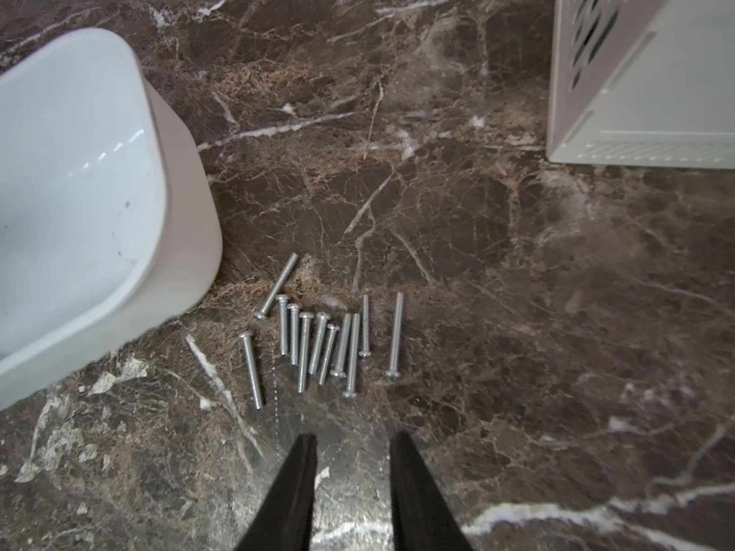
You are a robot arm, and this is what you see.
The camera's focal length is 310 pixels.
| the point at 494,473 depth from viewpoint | 0.159 meters. |
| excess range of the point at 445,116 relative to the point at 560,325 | 0.029 meters. |
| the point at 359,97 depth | 0.207 meters. |
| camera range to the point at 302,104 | 0.212 meters. |
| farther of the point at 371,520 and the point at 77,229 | The point at 77,229. |
